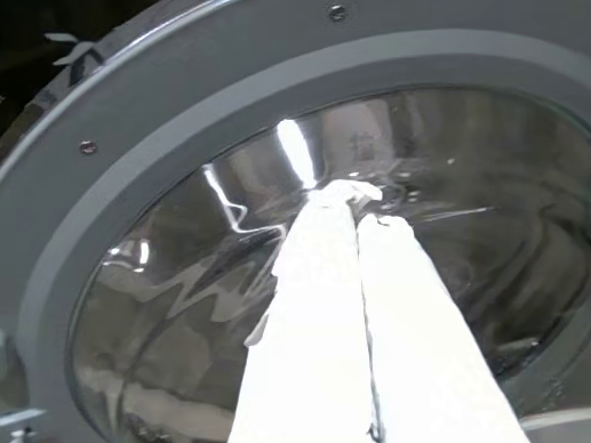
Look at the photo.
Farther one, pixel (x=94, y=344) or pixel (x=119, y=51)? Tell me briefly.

I think pixel (x=94, y=344).

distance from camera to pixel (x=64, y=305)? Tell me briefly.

Roughly 0.413 m from the viewpoint.

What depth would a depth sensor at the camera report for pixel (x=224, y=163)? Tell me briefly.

0.380 m from the camera.

